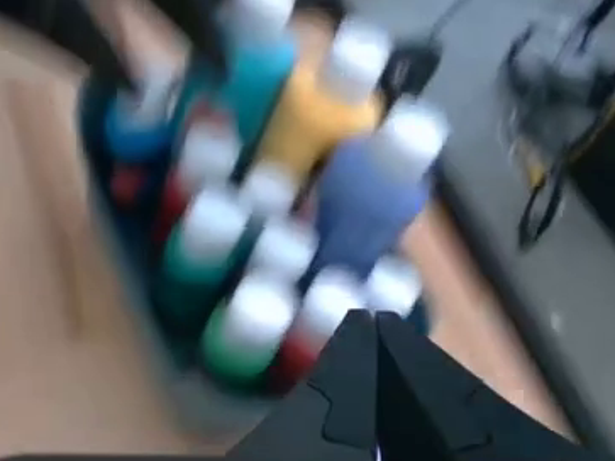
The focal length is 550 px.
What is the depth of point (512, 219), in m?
2.075
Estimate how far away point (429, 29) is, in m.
2.698
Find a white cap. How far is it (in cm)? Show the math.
Location: (354, 63)
Opposite edges: (338, 99), (370, 26)
Size in the image = √((370 − 338)² + (99 − 26)²) = 80 px
True size ≈ 3.8 cm
Depth = focal length × true size / size in the image = 550 × 3.8 / 80 = 26.1 cm
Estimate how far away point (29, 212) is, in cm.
31.8
